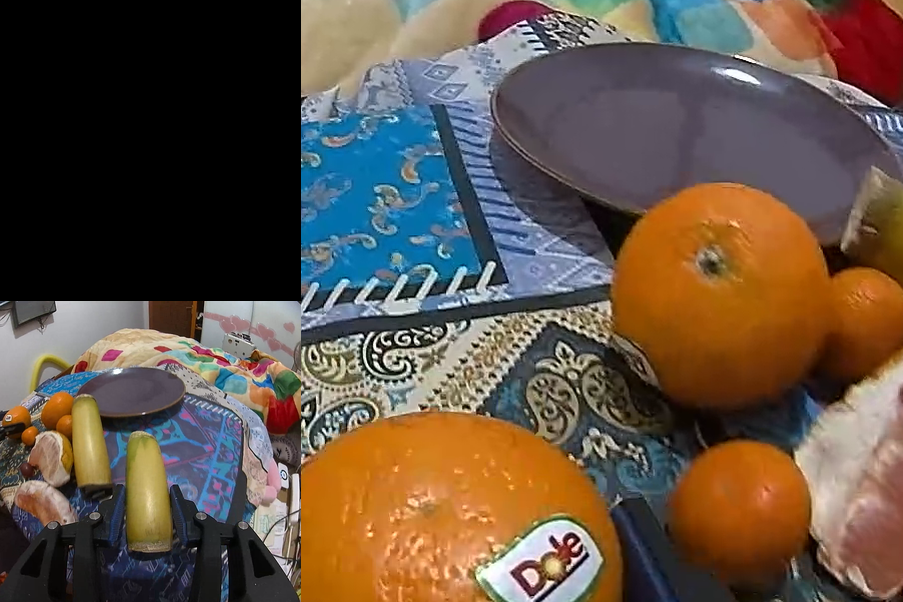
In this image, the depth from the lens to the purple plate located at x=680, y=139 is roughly 28.7 cm.
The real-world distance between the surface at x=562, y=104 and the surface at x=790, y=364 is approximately 18.7 cm.
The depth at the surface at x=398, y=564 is 7.7 cm.
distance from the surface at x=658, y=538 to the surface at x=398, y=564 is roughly 4.3 cm
